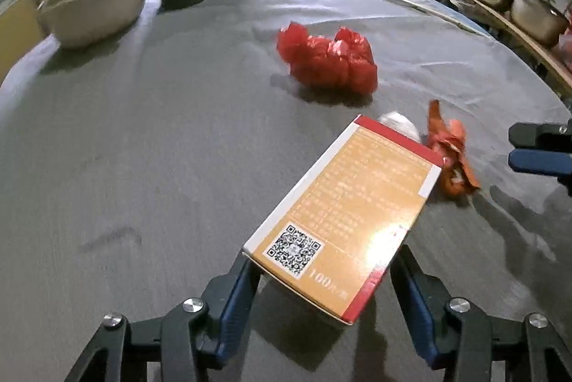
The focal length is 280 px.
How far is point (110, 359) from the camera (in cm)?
4.7
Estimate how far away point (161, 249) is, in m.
0.14
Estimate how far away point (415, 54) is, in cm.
30.6
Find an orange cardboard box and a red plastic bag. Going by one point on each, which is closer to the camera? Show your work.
Orange cardboard box: pixel (329, 241), depth ≈ 9.2 cm
Red plastic bag: pixel (342, 62), depth ≈ 20.6 cm
Depths: 9.2 < 20.6
Closer: orange cardboard box
